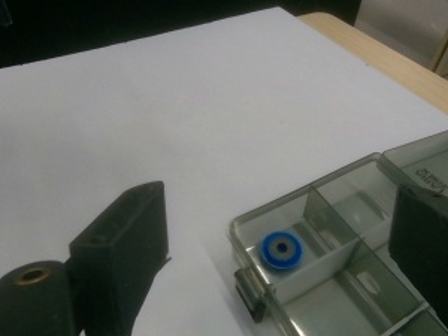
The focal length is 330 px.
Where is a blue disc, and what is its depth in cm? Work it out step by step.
Position in the image: (281, 248)
Opposite edges: (260, 250), (302, 250)
Size in the image = 302 − 260 = 42 px
True size ≈ 2.9 cm
Depth = focal length × true size ÷ size in the image = 330 × 2.9 ÷ 42 = 22.8 cm
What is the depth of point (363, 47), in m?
0.481
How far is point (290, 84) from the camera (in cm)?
37.7
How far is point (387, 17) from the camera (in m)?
2.070
